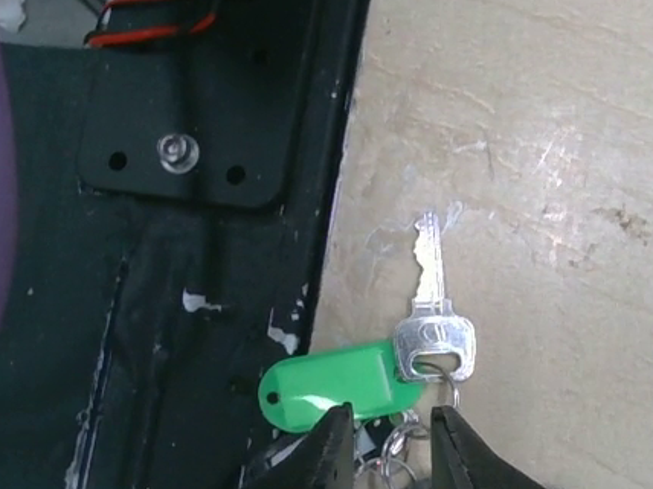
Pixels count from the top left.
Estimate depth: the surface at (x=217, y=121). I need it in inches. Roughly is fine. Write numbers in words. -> Nine inches.
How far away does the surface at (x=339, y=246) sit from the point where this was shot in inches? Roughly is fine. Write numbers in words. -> Eight inches.
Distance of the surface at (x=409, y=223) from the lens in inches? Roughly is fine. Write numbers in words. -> Eight inches.
